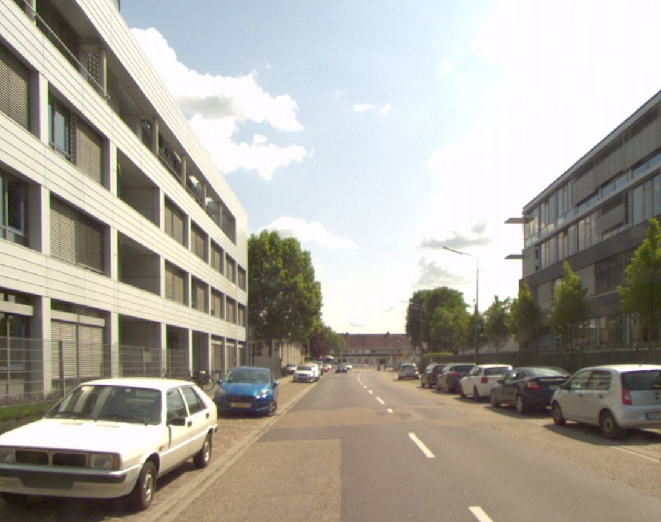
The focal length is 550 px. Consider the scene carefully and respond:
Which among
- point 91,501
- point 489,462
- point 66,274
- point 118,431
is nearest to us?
point 91,501

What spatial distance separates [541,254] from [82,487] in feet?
163

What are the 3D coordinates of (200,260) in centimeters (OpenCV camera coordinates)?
(-779, 17, 3469)

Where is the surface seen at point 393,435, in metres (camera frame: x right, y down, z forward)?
(1.32, 3.63, 10.99)

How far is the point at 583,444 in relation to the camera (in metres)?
9.73

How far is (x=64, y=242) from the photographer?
18.7 m

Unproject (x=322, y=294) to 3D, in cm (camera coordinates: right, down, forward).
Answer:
(-67, 367, 5629)

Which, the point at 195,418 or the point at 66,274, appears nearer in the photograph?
the point at 195,418

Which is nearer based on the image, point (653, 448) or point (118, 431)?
point (118, 431)

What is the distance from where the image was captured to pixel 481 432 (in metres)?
11.4

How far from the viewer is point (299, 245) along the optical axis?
5666 centimetres

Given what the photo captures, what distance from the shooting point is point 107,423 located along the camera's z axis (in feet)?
24.9

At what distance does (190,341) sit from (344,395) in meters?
10.9

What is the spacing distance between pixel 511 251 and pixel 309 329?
21485 mm

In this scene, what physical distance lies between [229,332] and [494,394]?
27323 mm

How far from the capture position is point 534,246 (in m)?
51.4

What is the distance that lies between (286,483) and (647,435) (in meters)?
8.08

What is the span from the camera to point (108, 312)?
68.4 feet

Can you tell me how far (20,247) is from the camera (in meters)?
16.9

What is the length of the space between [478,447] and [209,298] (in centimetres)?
2974

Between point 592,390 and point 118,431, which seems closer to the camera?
point 118,431

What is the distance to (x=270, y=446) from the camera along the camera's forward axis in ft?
35.8

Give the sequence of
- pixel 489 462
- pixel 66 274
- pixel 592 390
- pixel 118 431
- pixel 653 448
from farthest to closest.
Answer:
pixel 66 274
pixel 592 390
pixel 653 448
pixel 489 462
pixel 118 431
